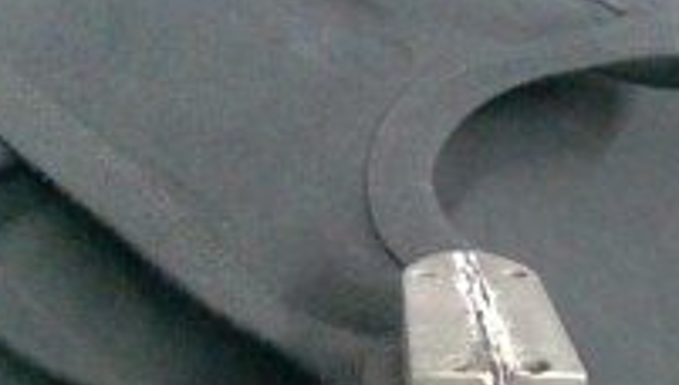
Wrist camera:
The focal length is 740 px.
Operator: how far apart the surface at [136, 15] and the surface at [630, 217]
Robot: 15.8 cm
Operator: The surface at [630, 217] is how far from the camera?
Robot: 23.0 cm
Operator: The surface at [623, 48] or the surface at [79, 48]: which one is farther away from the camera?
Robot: The surface at [623, 48]
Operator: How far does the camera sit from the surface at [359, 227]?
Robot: 17.4 cm
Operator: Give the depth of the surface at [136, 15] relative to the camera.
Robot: 19.9 cm
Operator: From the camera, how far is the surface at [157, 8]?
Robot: 20.2 cm
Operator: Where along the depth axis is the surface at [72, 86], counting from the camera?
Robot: 18.0 cm
